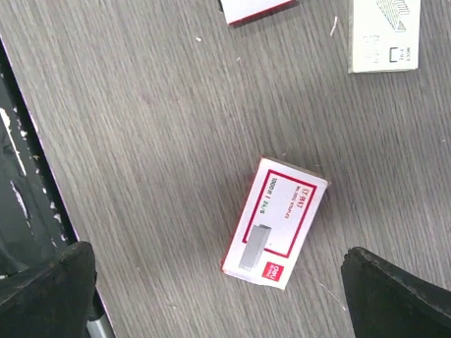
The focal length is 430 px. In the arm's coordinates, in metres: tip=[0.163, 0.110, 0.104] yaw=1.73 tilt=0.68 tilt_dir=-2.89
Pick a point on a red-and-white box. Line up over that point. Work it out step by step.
Red-and-white box: at (287, 189)
Spot straight below the gripper: (232, 203)
Error right in the picture ≈ 0.030 m
Error up in the picture ≈ 0.011 m
Picture right, in the arm's axes = (cos(yaw), sin(yaw)) = (cos(1.73), sin(1.73)) = (-0.159, 0.987)
Picture up, in the arm's axes = (-sin(yaw), cos(yaw)) = (-0.987, -0.159)
Move = error right · picture right + error up · picture up = 0.030 · (-0.159, 0.987) + 0.011 · (-0.987, -0.159) = (-0.016, 0.028) m
Target = tip + move = (0.163, 0.110) + (-0.016, 0.028) = (0.147, 0.138) m
Distance to move = √((-0.016)² + 0.028²) = 0.032 m
Lined up before moving (within 0.02 m)? 0.032 ≥ 0.02, so no
